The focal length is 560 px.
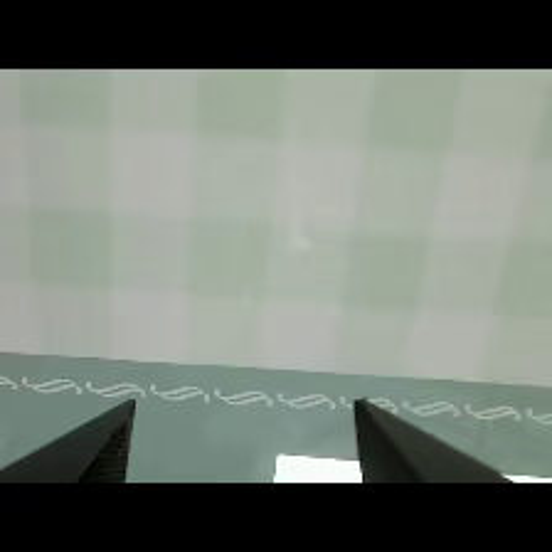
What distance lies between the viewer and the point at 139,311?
31.7cm

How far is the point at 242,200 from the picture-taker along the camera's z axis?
0.297 m

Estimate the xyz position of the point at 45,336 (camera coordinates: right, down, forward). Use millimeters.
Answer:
(-110, 17, 321)

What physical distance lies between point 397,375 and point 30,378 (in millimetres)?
215

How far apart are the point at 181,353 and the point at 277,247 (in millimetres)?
83

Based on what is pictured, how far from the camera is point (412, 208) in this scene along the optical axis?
0.981 feet

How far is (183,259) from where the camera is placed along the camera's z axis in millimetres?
307

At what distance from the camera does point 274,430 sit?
1.128ft

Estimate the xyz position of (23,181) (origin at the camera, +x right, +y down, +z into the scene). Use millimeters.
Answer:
(-111, -65, 291)

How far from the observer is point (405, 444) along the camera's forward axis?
0.511 feet

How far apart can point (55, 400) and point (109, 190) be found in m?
0.129

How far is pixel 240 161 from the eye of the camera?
29.0 cm

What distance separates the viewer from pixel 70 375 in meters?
0.329

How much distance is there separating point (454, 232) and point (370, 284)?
52mm

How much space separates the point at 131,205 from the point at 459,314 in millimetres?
191

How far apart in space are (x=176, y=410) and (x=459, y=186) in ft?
0.663

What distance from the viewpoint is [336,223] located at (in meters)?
0.301

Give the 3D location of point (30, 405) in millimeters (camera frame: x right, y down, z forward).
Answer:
(-124, 59, 335)
